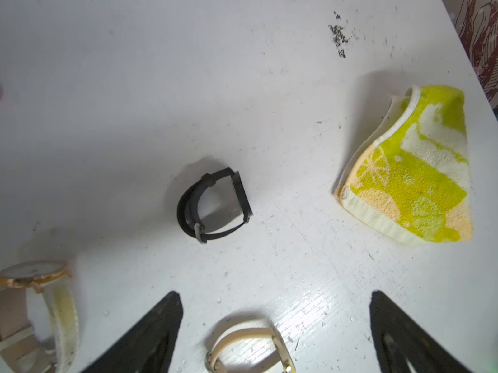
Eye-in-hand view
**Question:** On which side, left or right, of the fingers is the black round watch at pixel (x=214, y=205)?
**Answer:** Left

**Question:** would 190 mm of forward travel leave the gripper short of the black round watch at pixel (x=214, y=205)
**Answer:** No

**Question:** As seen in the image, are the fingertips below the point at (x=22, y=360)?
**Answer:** No

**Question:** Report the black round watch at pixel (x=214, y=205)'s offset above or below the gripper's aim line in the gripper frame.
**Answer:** Down: 21 mm

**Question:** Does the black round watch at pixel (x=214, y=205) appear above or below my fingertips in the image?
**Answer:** Above

